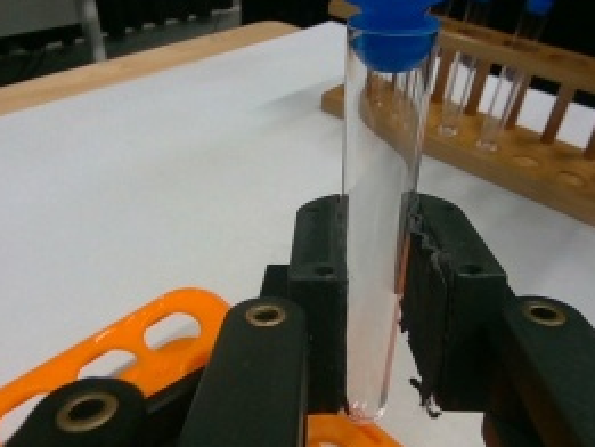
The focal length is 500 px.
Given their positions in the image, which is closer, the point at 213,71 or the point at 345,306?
the point at 345,306

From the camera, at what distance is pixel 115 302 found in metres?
0.238

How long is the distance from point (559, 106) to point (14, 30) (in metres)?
1.712

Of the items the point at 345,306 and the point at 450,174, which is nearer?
the point at 345,306

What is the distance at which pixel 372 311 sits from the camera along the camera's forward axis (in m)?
0.090

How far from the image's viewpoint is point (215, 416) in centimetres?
5.5

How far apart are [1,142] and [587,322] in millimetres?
374

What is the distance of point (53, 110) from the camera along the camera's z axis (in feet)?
1.261

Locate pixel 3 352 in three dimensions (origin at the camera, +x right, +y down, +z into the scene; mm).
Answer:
(-123, 54, 215)

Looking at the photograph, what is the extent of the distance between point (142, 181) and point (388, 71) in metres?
0.273

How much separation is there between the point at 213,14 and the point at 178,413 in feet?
8.921

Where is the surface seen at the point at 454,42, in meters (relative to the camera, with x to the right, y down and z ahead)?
(0.100, -0.115, 0.306)

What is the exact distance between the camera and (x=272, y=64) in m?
0.476

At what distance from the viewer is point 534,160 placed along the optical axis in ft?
1.076

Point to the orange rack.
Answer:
(153, 336)

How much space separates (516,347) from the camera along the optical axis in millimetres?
66

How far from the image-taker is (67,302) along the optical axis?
0.237m

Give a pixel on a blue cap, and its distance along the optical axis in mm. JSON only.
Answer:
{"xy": [393, 42], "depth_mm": 63}

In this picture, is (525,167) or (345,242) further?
(525,167)
